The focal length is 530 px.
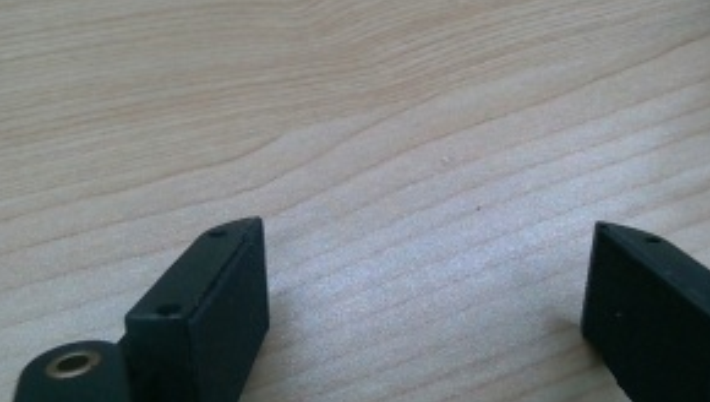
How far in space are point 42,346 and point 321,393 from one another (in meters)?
0.06

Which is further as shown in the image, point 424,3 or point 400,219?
point 424,3

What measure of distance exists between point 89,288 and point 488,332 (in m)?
0.08

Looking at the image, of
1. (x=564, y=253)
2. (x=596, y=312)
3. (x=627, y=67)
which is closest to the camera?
(x=596, y=312)

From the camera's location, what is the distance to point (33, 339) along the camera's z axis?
0.353ft

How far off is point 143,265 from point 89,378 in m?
0.06

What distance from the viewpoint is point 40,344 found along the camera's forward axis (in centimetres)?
10.7

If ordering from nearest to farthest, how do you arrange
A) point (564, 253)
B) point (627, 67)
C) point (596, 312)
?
point (596, 312) → point (564, 253) → point (627, 67)

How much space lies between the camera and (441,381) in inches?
3.99

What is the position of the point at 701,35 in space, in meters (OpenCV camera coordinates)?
(0.100, -0.048, 0.151)

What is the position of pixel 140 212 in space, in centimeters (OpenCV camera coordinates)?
(-4.9, 0.3, 12.3)

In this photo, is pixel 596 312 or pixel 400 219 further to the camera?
pixel 400 219

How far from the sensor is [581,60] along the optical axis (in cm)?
14.6

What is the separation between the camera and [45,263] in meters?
0.12

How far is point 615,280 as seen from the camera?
83mm

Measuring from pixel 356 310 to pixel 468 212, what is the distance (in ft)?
0.11

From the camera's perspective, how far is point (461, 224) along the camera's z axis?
0.12 metres

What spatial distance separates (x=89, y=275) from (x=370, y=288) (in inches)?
2.37

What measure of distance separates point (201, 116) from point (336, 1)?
2.17 inches

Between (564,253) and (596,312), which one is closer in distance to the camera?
(596,312)

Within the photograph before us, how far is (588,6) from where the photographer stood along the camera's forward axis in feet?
0.52

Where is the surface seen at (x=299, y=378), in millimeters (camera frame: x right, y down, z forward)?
(-11, 35, 102)

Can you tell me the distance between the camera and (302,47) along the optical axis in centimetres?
15.0
